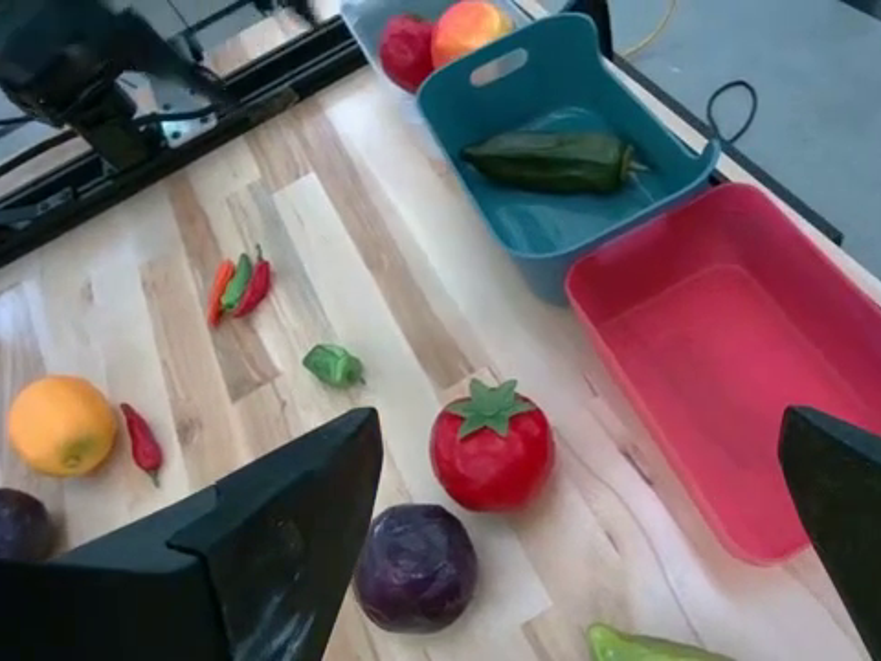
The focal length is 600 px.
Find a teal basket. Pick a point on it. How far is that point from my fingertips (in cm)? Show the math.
Where the fingertips would meet: at (586, 435), depth ~ 10.9 cm
Teal basket: at (566, 224), depth ~ 44.1 cm
Ahead = object depth - fingertip depth = 44.1 - 10.9 = 33.2 cm
Right of the fingertips ~ 1.7 cm
Down from the fingertips ~ -9.8 cm
Distance = sqrt(ahead**2 + right**2 + down**2) = sqrt(33.2**2 + 1.7**2 + (-9.8)**2) = 34.7 cm
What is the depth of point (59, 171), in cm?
57.9
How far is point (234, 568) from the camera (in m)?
0.06
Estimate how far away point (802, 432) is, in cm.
9.9
